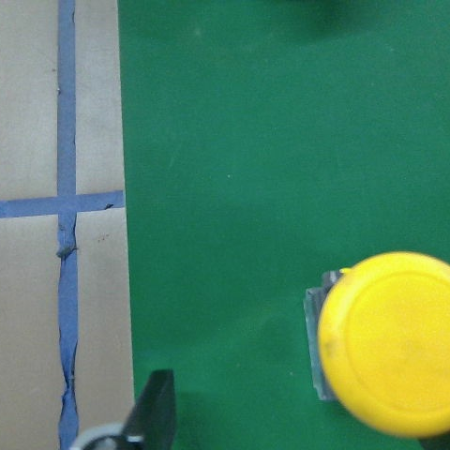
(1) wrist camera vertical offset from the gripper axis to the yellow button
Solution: 32 mm up.
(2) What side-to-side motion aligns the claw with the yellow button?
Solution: 28 mm to the right.
